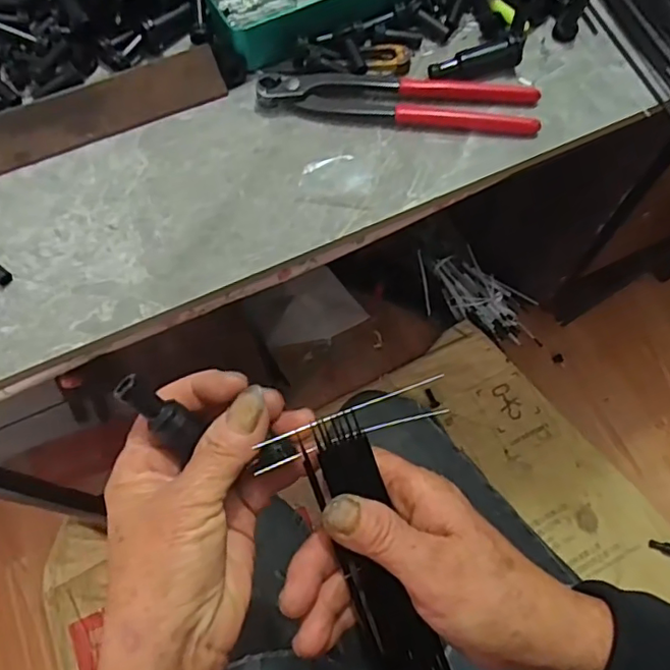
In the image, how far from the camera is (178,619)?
0.744 ft

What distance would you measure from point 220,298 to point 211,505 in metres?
0.17

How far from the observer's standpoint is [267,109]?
0.42 metres

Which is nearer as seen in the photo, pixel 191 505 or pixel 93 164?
pixel 191 505

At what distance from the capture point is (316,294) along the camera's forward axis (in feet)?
3.60

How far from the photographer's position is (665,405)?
1.13 metres

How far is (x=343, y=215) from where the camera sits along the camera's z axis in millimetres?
388

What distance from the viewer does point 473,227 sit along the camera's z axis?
111.8 centimetres

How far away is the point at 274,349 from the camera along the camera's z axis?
1.16 meters

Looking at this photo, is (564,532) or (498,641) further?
(564,532)

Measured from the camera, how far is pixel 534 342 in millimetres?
1145

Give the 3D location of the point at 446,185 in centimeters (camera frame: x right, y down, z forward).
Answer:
(7.6, -10.2, 39.9)

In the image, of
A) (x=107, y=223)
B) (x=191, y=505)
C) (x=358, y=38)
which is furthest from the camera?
(x=358, y=38)

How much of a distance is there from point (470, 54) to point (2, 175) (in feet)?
1.12

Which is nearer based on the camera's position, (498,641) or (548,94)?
(498,641)

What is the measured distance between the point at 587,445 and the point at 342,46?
0.92 metres

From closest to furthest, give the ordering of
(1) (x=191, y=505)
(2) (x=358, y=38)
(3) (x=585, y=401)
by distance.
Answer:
(1) (x=191, y=505), (2) (x=358, y=38), (3) (x=585, y=401)

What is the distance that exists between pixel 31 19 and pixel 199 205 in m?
0.22

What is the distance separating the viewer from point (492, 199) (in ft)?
3.44

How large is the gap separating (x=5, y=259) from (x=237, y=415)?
225mm

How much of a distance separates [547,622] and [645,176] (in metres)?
0.60

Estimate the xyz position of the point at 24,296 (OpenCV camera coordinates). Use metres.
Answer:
(-0.197, -0.024, 0.370)

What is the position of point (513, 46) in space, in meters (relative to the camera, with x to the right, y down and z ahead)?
(0.128, -0.207, 0.418)
